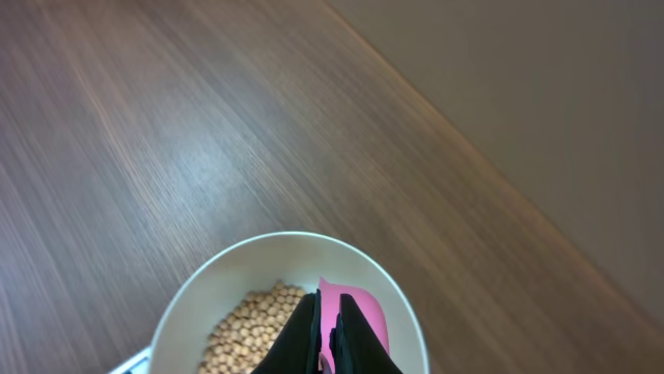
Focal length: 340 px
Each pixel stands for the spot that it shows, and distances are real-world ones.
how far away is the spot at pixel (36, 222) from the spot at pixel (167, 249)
Around 12.2 cm.
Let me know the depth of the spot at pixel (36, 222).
About 30.9 cm.
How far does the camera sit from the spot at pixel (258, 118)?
It's roughly 40.9 cm from the lens.
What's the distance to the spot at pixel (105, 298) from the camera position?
The depth is 28.8 cm.
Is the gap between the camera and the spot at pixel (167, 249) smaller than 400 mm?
Yes
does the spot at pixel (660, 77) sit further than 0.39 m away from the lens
No
